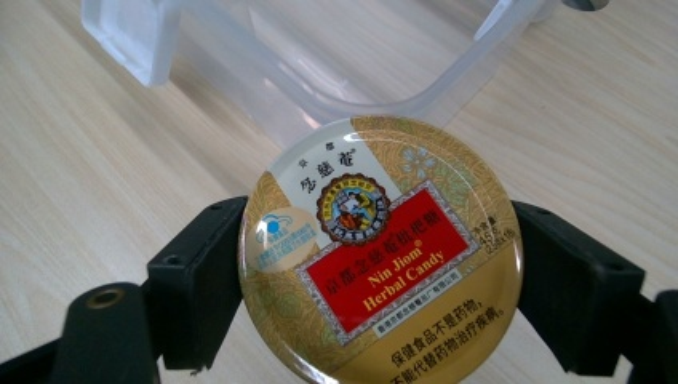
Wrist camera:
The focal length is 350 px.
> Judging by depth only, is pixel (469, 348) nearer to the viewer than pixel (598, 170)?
Yes
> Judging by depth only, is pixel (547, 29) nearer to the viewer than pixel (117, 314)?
No
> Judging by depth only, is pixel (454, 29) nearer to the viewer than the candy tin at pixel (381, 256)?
No
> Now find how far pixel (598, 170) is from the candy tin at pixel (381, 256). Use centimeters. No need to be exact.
24 cm
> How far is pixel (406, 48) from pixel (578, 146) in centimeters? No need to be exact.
14 cm
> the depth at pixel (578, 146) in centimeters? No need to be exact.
24 cm
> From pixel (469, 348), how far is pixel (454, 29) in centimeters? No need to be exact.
27 cm
